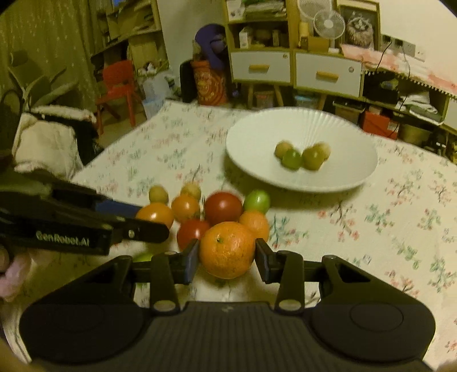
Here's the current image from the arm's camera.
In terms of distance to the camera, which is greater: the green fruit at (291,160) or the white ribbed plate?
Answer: white ribbed plate
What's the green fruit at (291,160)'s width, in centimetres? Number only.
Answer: 2.6
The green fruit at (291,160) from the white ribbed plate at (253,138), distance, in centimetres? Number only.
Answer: 7.1
